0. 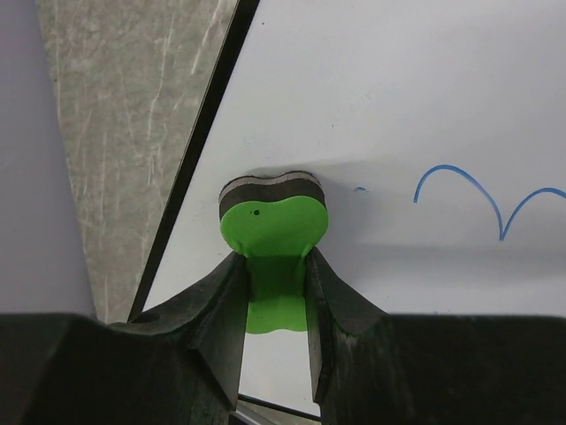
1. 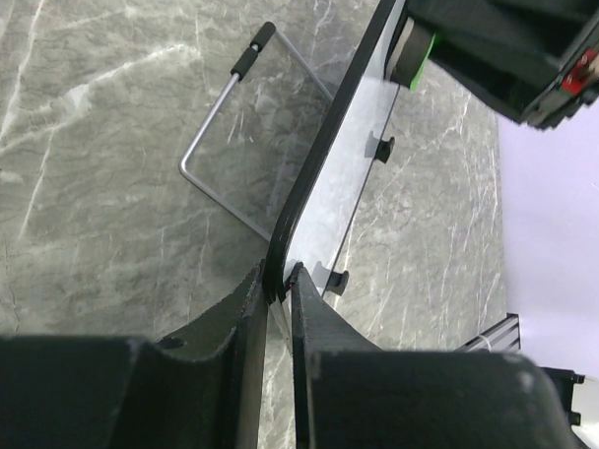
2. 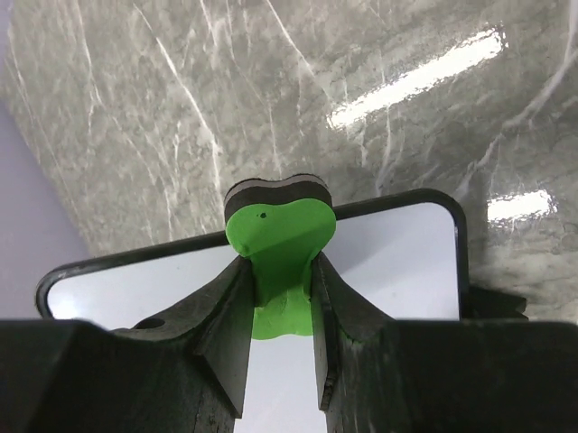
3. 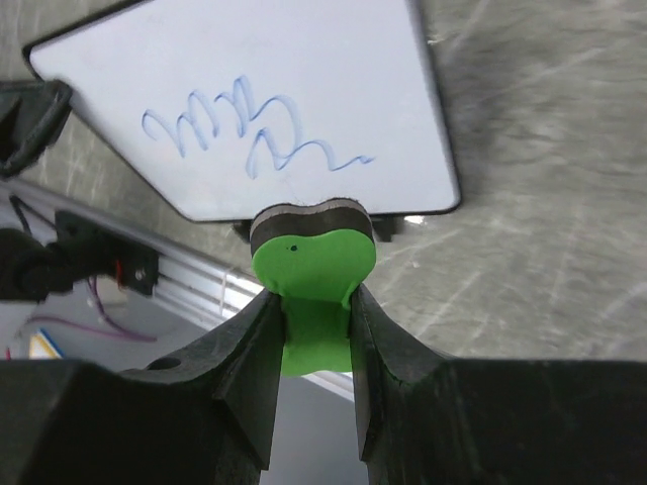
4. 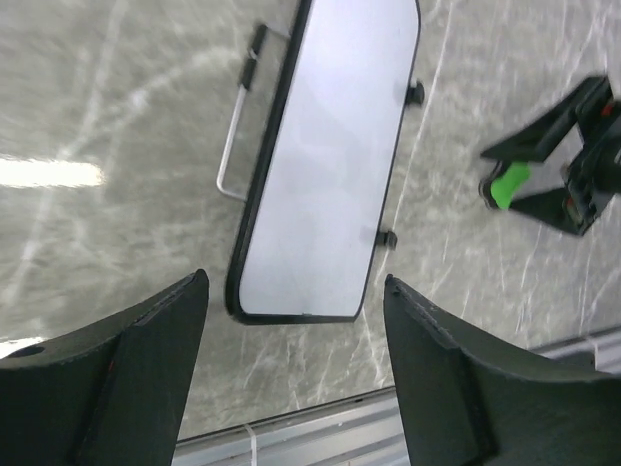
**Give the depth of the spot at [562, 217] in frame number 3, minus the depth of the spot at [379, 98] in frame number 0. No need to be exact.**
175 millimetres

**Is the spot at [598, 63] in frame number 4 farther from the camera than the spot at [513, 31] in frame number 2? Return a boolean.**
True

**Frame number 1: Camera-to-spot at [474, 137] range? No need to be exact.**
630 millimetres

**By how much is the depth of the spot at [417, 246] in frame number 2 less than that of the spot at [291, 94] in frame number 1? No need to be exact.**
158 millimetres

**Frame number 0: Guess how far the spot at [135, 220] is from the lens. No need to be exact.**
448 millimetres

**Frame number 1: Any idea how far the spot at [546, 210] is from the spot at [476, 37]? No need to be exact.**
645 millimetres

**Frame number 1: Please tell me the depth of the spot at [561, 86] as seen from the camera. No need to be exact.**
174 millimetres

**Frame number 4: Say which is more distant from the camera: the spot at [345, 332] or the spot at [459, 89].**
The spot at [459, 89]

